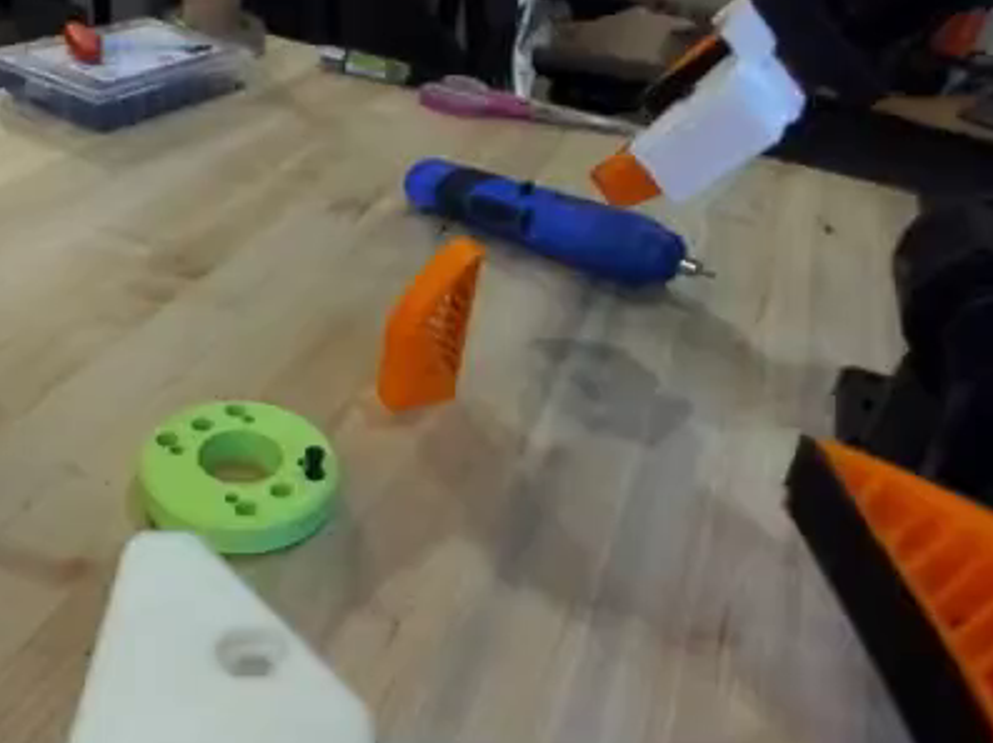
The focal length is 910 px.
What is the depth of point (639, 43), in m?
1.539
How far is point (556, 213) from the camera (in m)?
0.625
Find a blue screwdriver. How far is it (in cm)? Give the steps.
Location: (601, 238)
Endpoints: (406, 175), (703, 274)
Span in pixels = √((703 - 406)² + (274 - 175)²) = 313 px
Physical span ≈ 22.8 cm
Distance = focal length × physical span / span in pixels = 910 × 22.8 / 313 = 66.3 cm
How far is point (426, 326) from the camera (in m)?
0.458
